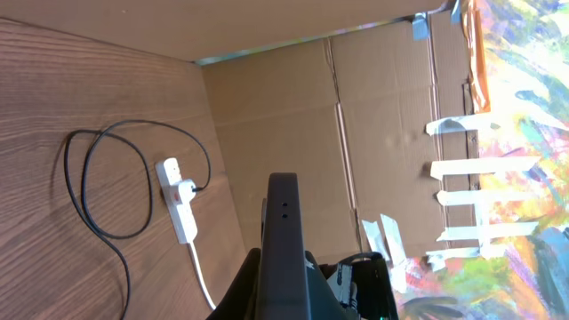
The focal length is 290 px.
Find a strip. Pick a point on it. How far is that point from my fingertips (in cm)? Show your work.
Where the fingertips would meet: at (282, 262), depth: about 9.5 cm
Strip: at (510, 164), depth: about 95.0 cm
Ahead = object depth - fingertip depth = 95.0 - 9.5 = 85.5 cm
Right of the fingertips: about 75.0 cm
Down from the fingertips: about -2.2 cm
Straight-line distance = sqrt(ahead^2 + right^2 + down^2) = sqrt(85.5^2 + 75.0^2 + (-2.2)^2) = 113.8 cm
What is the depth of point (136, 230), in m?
0.558
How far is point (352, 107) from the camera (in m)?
0.957
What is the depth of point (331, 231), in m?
1.059
